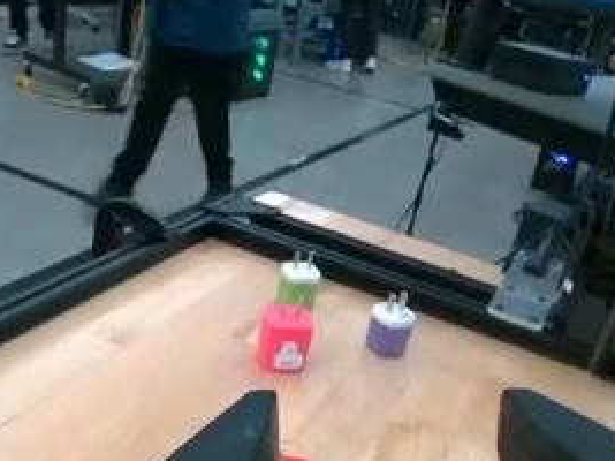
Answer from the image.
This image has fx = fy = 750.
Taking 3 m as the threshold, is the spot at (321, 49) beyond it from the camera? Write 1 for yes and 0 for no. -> 1
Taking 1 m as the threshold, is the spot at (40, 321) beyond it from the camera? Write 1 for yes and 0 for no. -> 0
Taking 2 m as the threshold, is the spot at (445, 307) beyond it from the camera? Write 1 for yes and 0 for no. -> 0
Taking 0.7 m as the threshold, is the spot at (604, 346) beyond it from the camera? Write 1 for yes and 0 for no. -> 0
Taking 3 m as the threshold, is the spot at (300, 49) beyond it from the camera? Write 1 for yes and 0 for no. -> 1
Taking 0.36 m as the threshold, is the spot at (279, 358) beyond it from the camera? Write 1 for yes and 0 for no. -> 1
